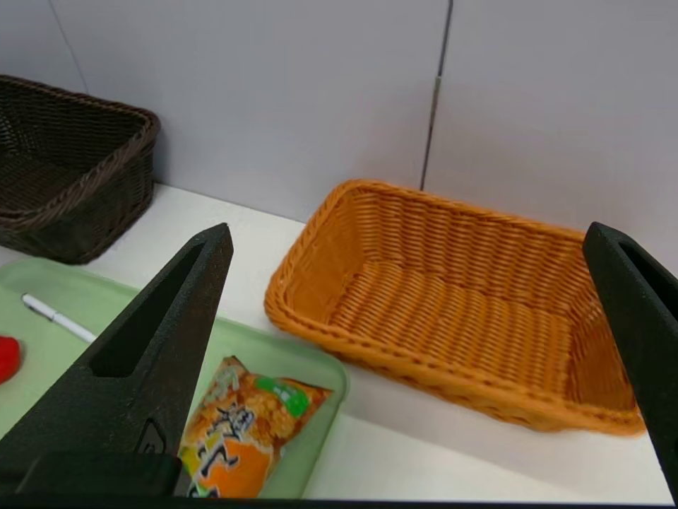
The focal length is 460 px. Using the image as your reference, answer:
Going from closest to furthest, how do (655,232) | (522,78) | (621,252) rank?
(621,252)
(522,78)
(655,232)

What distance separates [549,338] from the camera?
1.415 ft

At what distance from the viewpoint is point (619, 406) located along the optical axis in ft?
1.038

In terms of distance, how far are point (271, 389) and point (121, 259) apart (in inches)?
10.79

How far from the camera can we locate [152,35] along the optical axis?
465 mm

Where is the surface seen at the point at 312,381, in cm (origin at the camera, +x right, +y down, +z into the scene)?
(-2.3, 11.2, 40.6)

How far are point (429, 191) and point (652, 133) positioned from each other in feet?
0.648

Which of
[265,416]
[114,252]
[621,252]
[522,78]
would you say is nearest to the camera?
[621,252]

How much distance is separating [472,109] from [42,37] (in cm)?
47.1

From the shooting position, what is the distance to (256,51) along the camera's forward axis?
43.3 centimetres

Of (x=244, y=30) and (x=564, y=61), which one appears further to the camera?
(x=244, y=30)

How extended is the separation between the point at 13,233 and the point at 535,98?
467mm

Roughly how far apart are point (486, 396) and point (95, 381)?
28.4 cm

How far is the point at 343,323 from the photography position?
44.3 centimetres

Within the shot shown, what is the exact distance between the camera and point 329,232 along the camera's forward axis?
44.1cm

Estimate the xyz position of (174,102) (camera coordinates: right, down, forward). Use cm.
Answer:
(-17.9, -16.6, 51.1)

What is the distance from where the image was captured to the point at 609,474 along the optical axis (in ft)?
1.142

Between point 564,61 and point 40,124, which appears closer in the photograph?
point 564,61

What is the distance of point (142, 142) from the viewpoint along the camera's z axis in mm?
492

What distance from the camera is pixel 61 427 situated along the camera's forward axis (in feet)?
0.213

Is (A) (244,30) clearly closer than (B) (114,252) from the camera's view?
Yes

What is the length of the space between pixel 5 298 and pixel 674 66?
61.9 centimetres

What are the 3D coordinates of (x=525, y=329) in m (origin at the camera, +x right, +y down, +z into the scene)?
(0.184, 0.074, 0.440)
